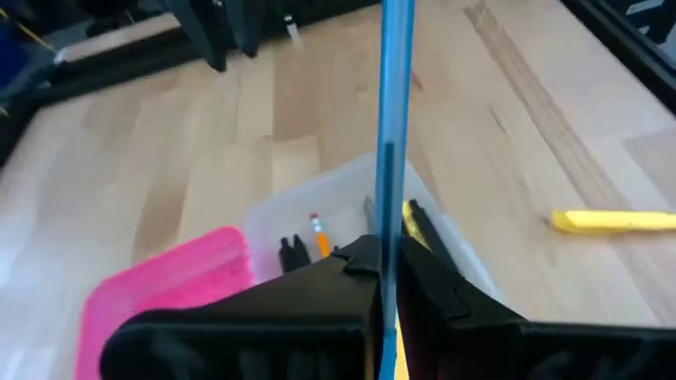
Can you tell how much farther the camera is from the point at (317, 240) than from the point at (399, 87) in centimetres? Around 17.7 centimeters
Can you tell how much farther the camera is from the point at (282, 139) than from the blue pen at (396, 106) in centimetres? Around 25.9 centimeters
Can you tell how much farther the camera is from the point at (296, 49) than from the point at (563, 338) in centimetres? Around 40.2 centimeters
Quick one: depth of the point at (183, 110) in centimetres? Around 42.3 centimeters
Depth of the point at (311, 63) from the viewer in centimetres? Around 41.2 centimeters
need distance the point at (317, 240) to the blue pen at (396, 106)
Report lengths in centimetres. Around 18.8 centimeters
